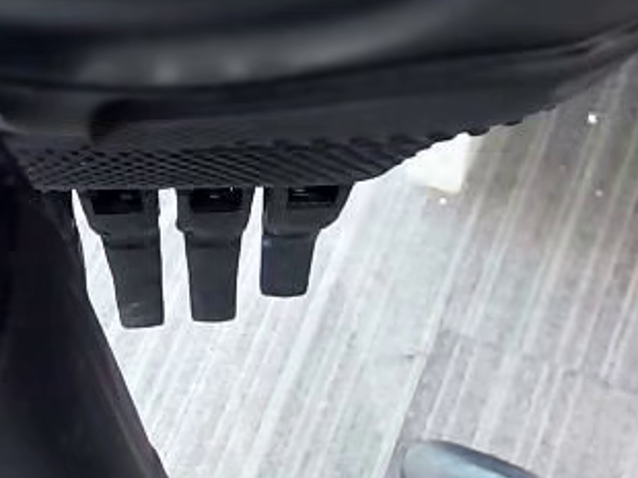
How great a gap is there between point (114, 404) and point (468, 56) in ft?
0.20

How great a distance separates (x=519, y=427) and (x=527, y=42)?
64.2 cm

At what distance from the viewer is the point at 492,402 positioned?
0.66m

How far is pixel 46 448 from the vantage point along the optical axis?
63 mm

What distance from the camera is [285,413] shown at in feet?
2.16

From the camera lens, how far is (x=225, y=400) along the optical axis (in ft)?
2.17

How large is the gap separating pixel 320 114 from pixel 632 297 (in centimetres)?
68.9

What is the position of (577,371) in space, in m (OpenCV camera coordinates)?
(0.244, 0.130, 0.672)

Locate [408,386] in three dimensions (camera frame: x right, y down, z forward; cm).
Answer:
(8.7, 15.0, 66.4)

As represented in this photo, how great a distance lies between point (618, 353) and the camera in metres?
0.68

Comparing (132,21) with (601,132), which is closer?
(132,21)

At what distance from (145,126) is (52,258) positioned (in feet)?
0.06

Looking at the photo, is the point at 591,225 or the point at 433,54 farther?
the point at 591,225

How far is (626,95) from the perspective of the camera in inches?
29.14

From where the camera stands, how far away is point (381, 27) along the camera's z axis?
0.07 metres

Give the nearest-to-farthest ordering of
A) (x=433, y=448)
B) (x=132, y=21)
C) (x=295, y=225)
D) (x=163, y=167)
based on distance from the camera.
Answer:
(x=132, y=21) → (x=163, y=167) → (x=295, y=225) → (x=433, y=448)

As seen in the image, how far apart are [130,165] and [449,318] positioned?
624 mm

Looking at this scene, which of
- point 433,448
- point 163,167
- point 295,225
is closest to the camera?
point 163,167

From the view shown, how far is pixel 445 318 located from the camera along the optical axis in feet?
2.23

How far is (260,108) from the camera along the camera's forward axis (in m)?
0.07

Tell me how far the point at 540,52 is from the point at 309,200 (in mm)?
82

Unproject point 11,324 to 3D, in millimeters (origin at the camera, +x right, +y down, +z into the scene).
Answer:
(-31, 9, 58)

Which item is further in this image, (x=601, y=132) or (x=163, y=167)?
(x=601, y=132)
